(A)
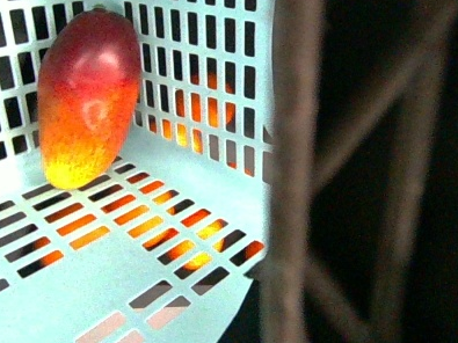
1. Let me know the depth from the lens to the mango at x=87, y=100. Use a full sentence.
Judging by eye, the mango at x=87, y=100 is 0.28 metres from the camera.
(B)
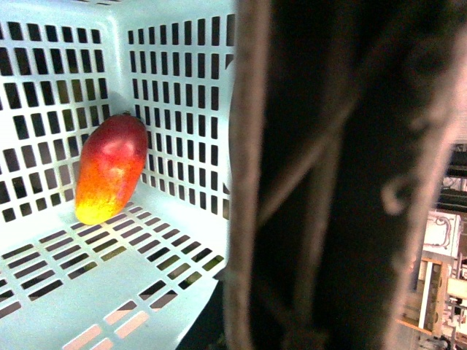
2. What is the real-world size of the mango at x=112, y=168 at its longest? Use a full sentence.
The true length of the mango at x=112, y=168, not its pixel size, is 0.11 metres.
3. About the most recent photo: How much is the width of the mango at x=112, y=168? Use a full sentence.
The real-world width of the mango at x=112, y=168 is close to 0.06 metres.
